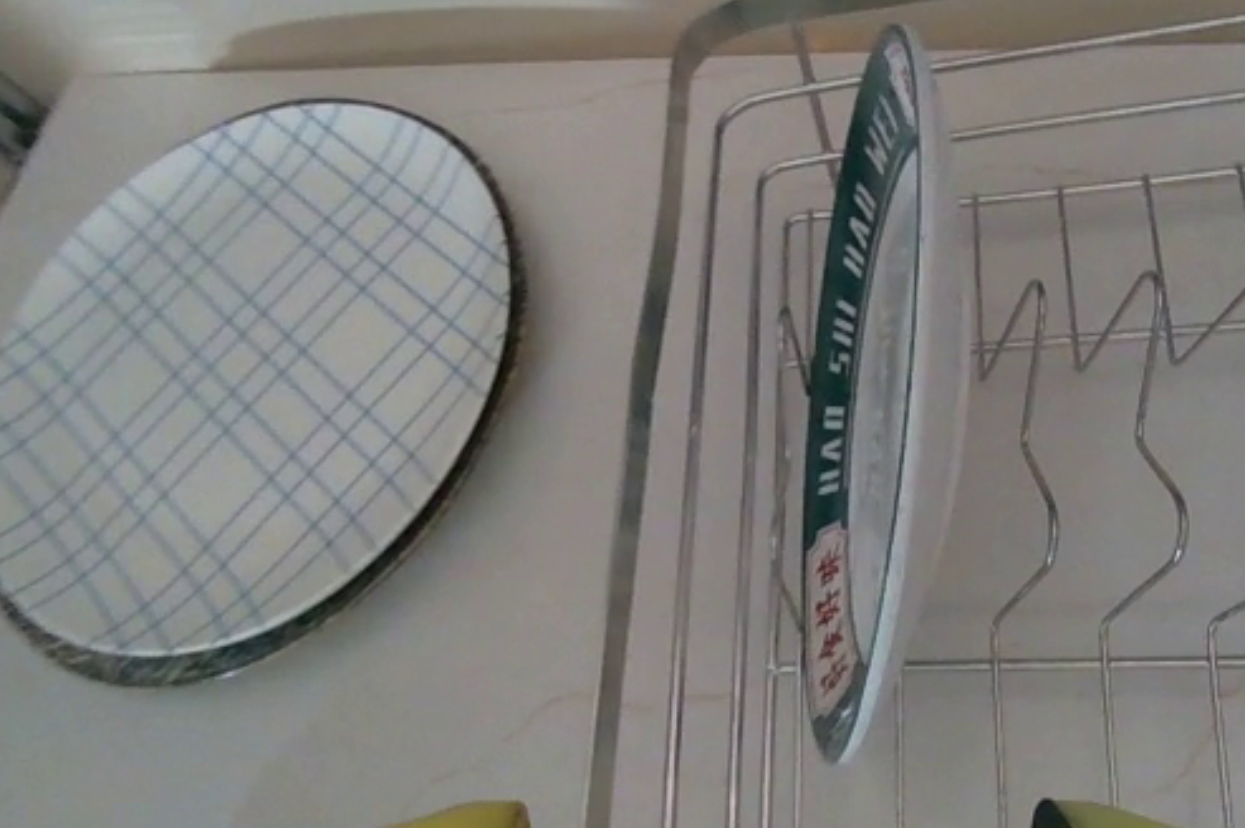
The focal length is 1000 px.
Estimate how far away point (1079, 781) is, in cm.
30.0
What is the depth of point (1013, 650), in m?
0.32
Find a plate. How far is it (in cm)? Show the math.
Location: (251, 372)
Edges: (13, 617), (473, 157)
Size in the image = √((473 − 13)² + (617 − 157)²) = 651 px
True size ≈ 26.1 cm
Distance from the camera = focal length × true size ÷ size in the image = 1000 × 26.1 ÷ 651 = 40.1 cm
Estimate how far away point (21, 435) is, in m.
0.43
